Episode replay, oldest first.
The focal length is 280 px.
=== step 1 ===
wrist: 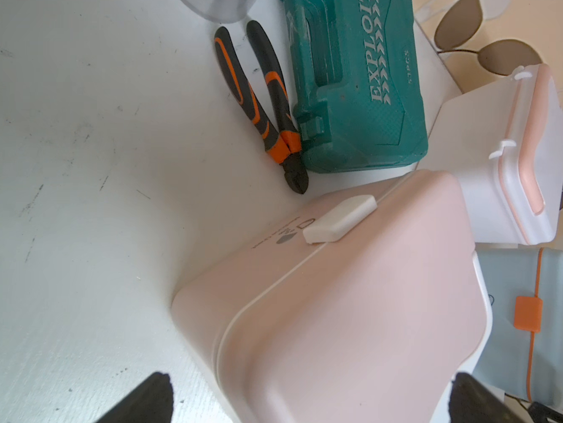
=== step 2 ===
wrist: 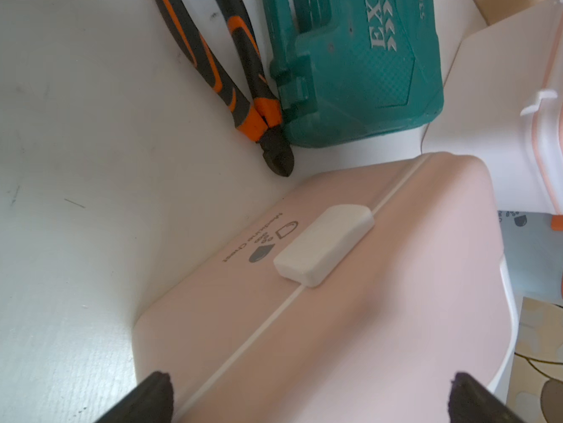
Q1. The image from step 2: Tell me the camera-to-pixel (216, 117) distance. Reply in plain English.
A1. The depth is 23.2 cm.

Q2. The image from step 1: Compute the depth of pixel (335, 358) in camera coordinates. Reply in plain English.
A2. The camera is 12.8 cm from pixel (335, 358).

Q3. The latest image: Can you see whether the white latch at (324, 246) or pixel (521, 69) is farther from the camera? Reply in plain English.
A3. pixel (521, 69)

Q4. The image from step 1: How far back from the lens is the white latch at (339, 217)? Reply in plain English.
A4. The camera is 17.0 cm from the white latch at (339, 217).

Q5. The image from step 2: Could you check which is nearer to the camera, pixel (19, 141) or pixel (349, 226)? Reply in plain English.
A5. Pixel (349, 226) is in front.

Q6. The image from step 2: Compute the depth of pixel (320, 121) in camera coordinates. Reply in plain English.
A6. I'd say 21.5 cm.

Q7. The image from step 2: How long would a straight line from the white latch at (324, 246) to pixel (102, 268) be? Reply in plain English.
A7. My estimate is 15.7 cm.

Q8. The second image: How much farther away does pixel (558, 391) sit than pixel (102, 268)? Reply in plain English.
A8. 34.8 cm more distance.

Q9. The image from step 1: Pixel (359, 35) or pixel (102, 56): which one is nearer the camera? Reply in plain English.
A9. Pixel (102, 56) is nearer.

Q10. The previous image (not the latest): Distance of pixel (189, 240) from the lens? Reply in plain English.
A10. Close to 25.2 cm.

